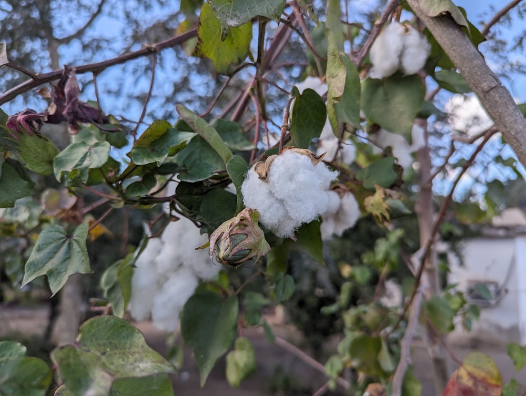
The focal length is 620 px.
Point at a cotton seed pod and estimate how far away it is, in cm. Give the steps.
Pixel: (239, 239)
Endpoints: (212, 259), (258, 225)
Apparent size = √((258 − 212)² + (259 − 225)²) = 57 px
Actual size ≈ 3.7 cm
Depth = focal length × actual size ÷ apparent size = 620 × 3.7 ÷ 57 = 40.2 cm
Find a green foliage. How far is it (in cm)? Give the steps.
Pixel: (209, 328)
Endpoints: (202, 386), (212, 292)
Apparent size = √((212 − 202)² + (386 − 292)²) = 95 px
Actual size ≈ 8.3 cm
Depth = focal length × actual size ÷ apparent size = 620 × 8.3 ÷ 95 = 54.2 cm
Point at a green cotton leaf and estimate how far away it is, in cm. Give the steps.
Pixel: (341, 88)
Endpoints: (330, 31), (346, 122)
Apparent size = √((346 − 330)² + (122 − 31)²) = 92 px
Actual size ≈ 6.7 cm
Depth = focal length × actual size ÷ apparent size = 620 × 6.7 ÷ 92 = 45.2 cm
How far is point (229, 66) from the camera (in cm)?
51.3
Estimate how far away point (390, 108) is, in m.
0.534
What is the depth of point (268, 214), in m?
0.427
